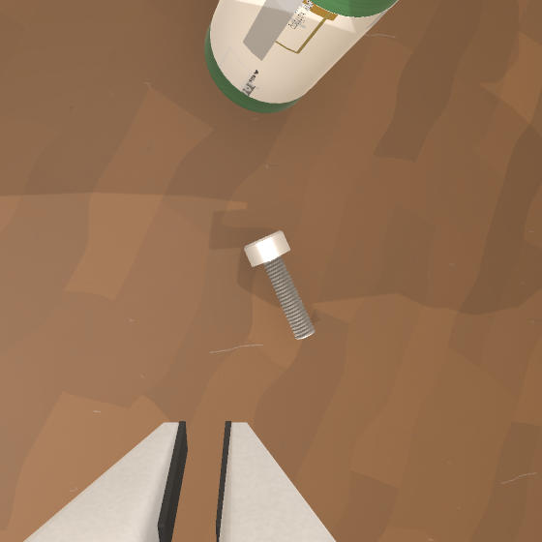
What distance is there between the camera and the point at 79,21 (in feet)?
0.825

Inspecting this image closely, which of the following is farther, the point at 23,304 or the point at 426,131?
the point at 426,131

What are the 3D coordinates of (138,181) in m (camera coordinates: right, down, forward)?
(-0.069, -0.046, 0.256)

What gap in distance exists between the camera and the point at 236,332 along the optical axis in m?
0.268

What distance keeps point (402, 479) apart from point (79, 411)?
18.9cm

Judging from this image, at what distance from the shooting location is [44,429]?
0.233 m

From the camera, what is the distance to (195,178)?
266 millimetres

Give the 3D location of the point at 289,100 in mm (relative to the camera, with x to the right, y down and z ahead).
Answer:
(10, -93, 269)

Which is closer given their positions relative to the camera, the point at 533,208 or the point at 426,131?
the point at 426,131

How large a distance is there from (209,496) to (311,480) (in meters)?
0.058

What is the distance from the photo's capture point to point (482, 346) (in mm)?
323

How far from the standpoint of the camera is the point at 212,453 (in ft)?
0.850

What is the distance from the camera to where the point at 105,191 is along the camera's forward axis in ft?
0.820

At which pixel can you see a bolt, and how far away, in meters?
(281, 280), 0.262 meters

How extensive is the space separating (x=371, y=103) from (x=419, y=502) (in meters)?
0.247

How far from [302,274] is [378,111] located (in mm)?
116

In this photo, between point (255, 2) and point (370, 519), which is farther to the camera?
point (370, 519)

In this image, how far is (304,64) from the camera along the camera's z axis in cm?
22.5
